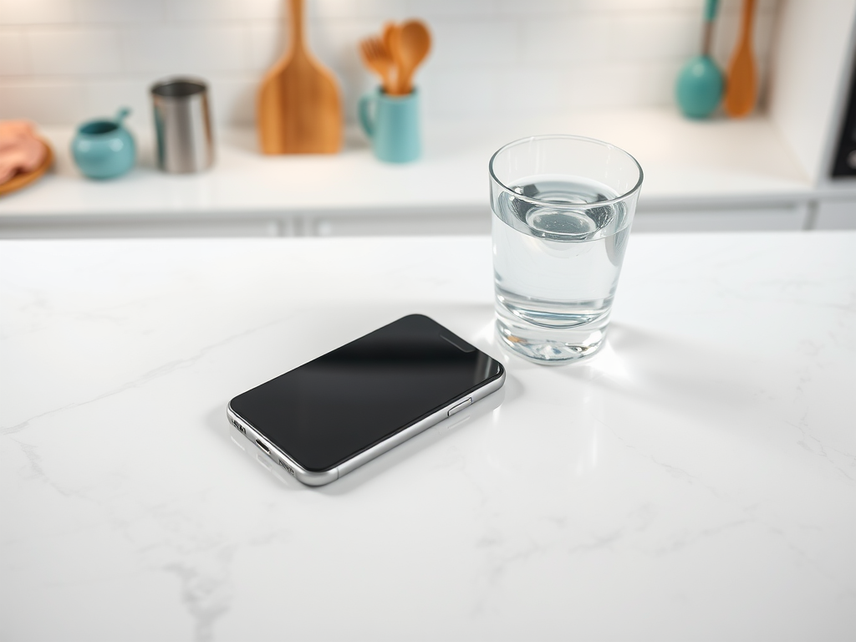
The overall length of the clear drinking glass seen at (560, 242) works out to 137 mm.
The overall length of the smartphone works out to 148 mm.
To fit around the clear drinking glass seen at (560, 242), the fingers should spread 80 mm.
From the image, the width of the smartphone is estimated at 66 mm.
